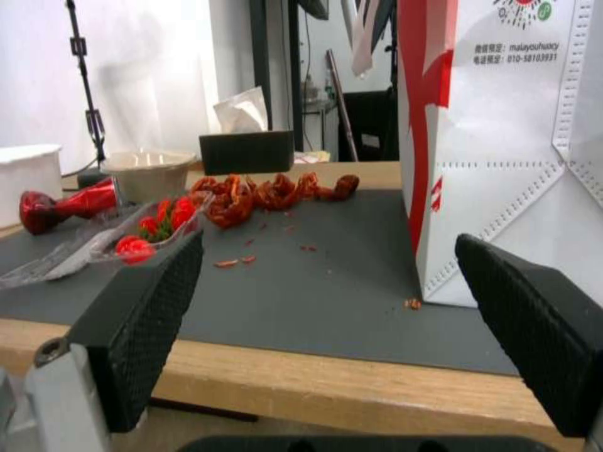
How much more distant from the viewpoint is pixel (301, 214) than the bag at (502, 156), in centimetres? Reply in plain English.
Close to 26.7 centimeters.

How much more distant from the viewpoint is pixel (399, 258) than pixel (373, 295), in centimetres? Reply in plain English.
Close to 6.0 centimeters.

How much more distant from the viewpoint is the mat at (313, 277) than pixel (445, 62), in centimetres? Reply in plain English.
Close to 10.9 centimeters.

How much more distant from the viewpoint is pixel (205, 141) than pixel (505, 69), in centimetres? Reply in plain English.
Close to 54.6 centimeters.

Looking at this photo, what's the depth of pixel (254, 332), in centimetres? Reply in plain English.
It's about 26.8 centimeters away.

